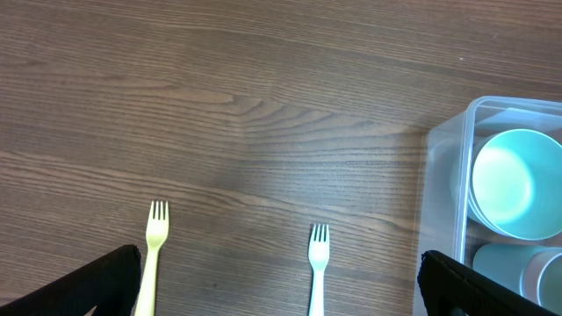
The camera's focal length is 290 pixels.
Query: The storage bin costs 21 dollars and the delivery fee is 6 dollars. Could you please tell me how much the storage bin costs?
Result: The storage bin costs 21 dollars.
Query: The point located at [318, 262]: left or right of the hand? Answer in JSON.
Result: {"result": "right"}
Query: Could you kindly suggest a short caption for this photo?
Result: Forks and a bin on dark wood
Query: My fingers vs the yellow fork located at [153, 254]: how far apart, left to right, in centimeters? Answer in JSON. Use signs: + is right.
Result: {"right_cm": -15.3}
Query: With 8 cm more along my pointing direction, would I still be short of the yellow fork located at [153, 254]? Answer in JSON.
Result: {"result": true}
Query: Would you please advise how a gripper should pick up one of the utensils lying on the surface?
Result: Grip it gently across the handle.
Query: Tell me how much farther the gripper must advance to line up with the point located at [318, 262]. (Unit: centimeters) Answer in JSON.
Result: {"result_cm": 18.3}
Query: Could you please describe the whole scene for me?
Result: Two pale forks lie apart on a dark wood-grain surface, with their tines pointing away from the camera. On the right is a translucent bin holding round, pale green and teal cup-like containers. Two dark gripper fingers reach in from the lower corners.
